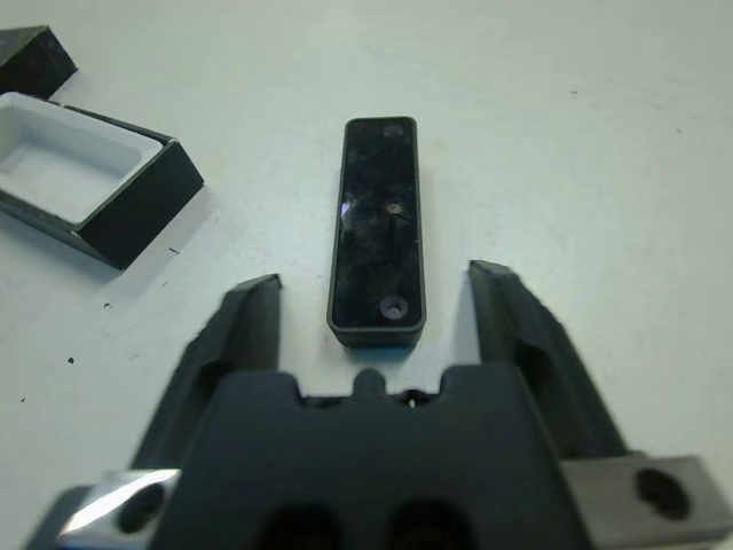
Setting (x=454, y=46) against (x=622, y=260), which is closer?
(x=622, y=260)

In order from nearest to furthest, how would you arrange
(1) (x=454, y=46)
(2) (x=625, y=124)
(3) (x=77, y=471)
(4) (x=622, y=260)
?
(3) (x=77, y=471)
(4) (x=622, y=260)
(2) (x=625, y=124)
(1) (x=454, y=46)

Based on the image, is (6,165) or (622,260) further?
(6,165)

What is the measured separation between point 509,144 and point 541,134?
1.5cm

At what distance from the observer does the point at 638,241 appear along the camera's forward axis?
117 mm

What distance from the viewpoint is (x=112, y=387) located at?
103mm

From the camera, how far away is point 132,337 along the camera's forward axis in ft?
0.36

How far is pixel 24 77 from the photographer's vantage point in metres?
0.17

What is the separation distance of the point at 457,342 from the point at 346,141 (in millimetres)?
83

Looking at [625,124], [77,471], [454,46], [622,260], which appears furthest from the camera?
[454,46]

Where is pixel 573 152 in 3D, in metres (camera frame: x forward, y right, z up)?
(0.136, 0.078, 0.057)

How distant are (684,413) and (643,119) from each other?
12.2 centimetres

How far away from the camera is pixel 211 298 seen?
11.5 cm

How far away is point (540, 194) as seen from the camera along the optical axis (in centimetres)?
12.8

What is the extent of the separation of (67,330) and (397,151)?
5.06 inches

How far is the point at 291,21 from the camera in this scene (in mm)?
202

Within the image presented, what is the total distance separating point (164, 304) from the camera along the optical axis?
0.378ft

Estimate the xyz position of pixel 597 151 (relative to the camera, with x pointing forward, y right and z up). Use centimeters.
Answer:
(13.6, 8.8, 5.7)

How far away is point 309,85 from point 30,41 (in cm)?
15.3

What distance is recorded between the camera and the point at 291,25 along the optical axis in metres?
0.20

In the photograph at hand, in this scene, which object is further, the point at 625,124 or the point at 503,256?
the point at 625,124

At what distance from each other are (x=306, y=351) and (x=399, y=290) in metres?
0.04

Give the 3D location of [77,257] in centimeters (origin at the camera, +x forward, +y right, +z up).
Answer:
(12.7, -11.4, 1.4)
